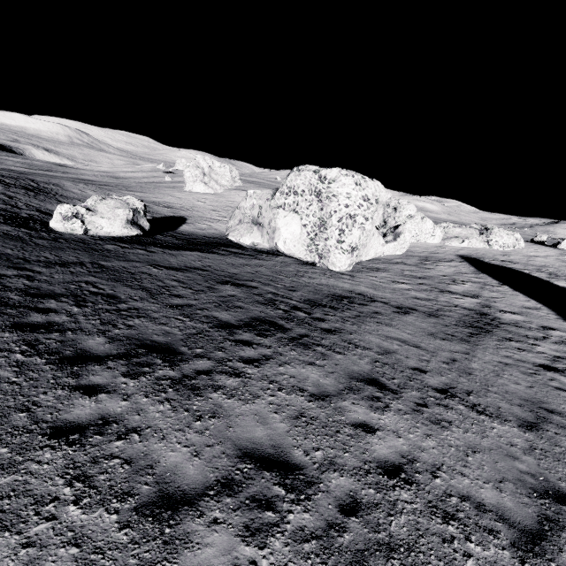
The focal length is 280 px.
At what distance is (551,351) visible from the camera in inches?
531

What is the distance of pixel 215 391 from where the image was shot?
252 inches

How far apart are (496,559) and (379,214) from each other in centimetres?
3939

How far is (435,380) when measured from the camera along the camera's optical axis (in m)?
9.00

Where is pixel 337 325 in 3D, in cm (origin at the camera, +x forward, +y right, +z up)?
(1168, 224, -173)

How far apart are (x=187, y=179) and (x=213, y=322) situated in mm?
59918

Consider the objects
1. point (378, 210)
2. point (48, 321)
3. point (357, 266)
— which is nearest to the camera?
point (48, 321)

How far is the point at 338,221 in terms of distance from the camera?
1981 centimetres

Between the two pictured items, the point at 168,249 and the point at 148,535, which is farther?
the point at 168,249

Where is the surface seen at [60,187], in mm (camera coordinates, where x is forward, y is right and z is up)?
(39469, -31020, 13382)

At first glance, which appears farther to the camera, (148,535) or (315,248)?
(315,248)

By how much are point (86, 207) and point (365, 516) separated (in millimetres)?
22275

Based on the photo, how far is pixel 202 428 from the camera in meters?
5.36

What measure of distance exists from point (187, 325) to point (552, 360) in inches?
612

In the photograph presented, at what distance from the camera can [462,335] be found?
1341 cm

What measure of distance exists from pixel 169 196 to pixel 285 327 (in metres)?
50.0

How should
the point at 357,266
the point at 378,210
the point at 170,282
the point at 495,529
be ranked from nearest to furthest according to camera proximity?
the point at 495,529
the point at 170,282
the point at 357,266
the point at 378,210

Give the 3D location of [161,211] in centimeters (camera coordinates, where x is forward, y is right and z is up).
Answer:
(4084, -1755, 1027)

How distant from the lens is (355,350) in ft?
32.3

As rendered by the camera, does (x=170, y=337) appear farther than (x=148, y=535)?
Yes

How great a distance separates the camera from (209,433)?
5277 mm

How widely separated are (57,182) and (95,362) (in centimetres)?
5110

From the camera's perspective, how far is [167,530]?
3713mm
